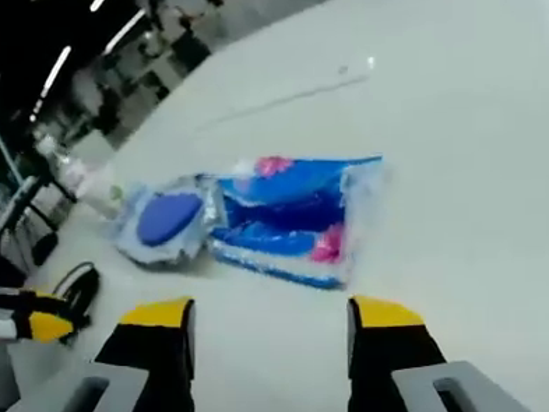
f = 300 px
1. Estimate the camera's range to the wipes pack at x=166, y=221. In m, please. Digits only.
0.310
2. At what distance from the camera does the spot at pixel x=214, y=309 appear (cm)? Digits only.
21.2
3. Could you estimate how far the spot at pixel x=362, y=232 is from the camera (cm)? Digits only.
18.9
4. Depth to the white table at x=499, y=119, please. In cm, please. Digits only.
17.3
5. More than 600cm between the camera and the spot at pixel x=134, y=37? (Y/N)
N
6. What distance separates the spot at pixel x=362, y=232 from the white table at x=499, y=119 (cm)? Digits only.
14.2
